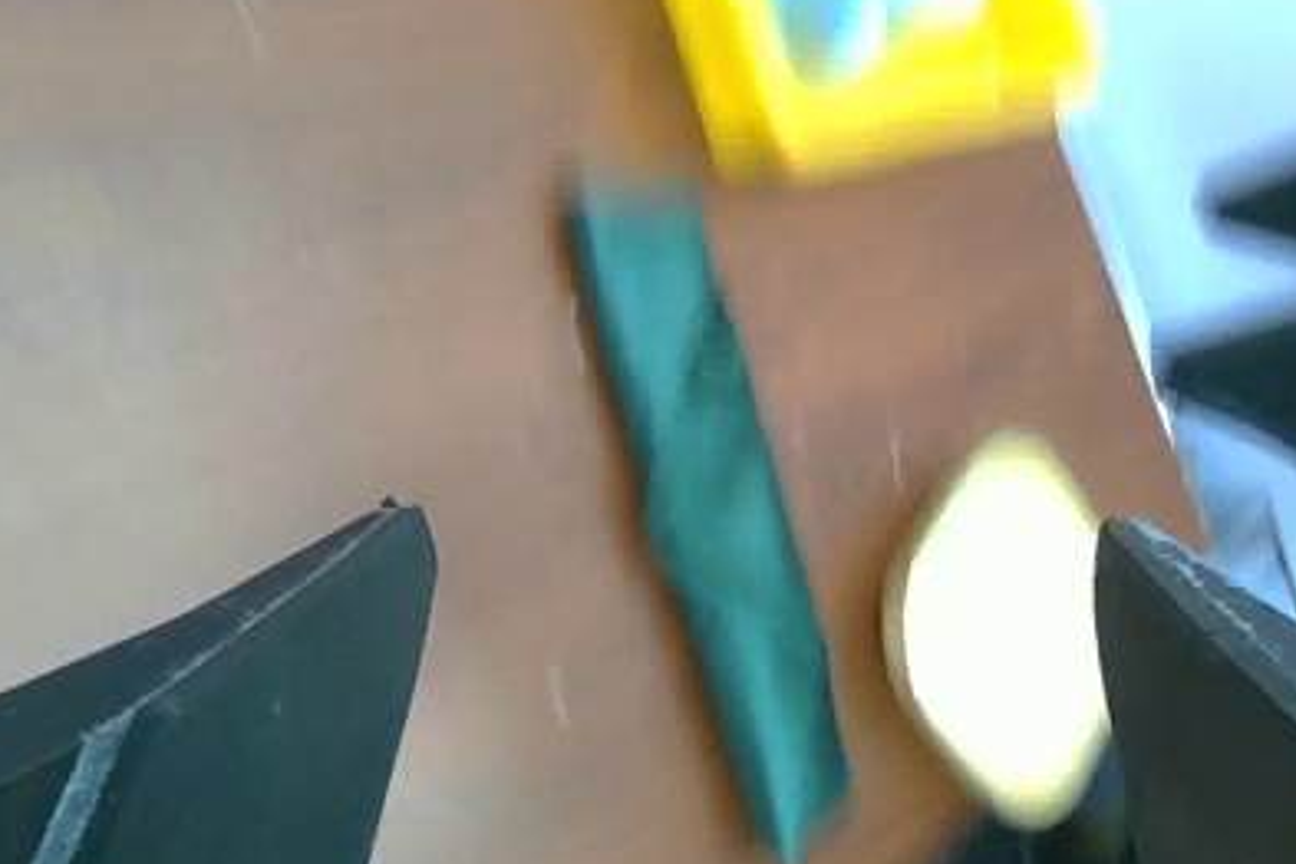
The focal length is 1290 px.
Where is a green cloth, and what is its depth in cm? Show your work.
Pixel: (710, 479)
Edges: (621, 189), (809, 842)
Size in pixels = √((809 − 621)² + (842 − 189)²) = 680 px
Physical size ≈ 28.0 cm
Depth = focal length × physical size ÷ size in pixels = 1290 × 28.0 ÷ 680 = 53.1 cm
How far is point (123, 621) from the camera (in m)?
0.387
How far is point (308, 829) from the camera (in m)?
0.113
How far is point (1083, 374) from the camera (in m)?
0.741
